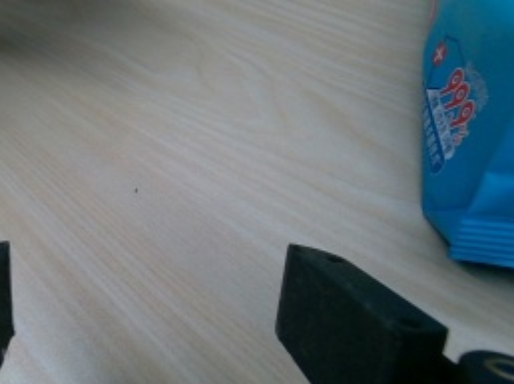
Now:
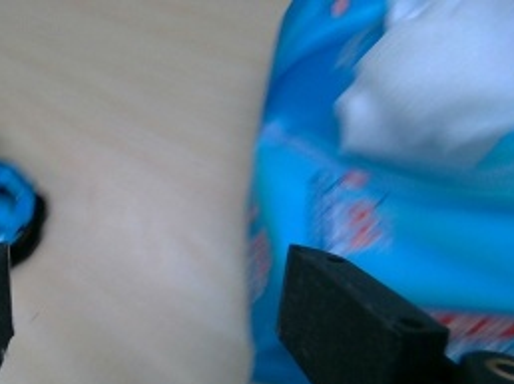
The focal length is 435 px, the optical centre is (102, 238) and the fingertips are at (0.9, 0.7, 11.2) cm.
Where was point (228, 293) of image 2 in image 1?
[391, 164]
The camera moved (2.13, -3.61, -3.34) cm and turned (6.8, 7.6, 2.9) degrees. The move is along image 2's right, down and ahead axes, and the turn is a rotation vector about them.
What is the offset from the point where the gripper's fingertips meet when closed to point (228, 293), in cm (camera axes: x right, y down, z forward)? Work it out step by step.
Same point in image 1: (391, 164)
Lens distortion: small
Without the rotation = (391, 164) rotated by (-6.8, -7.6, -2.9) degrees = (308, 208)
Shift in y = 208 − 293 = -85 px
Pixels from centre = 208 − 238 = -30 px
Depth = (focal length × move down − pixels from centre × move ahead) / shift = (435 × (-3.61) − (-30) × (-3.34)) / (-85) = (-1570.35 − 100.2) / (-85) = -1670.55 / (-85) = 19.7 cm
Right of the camera = (x − centre x) × depth / focal length = (228 − 102) × 19.7 / 435 = 5.7 cm
Down from the camera = (y − centre y) × depth / focal length = (293 − 238) × 19.7 / 435 = 2.5 cm
From the fingertips = (right, down, depth) − fingertips = (5.7, 2.5, 19.7) − (0.9, 0.7, 11.2) = (4.8, 1.8, 8.5) cm
Between the fingers? no
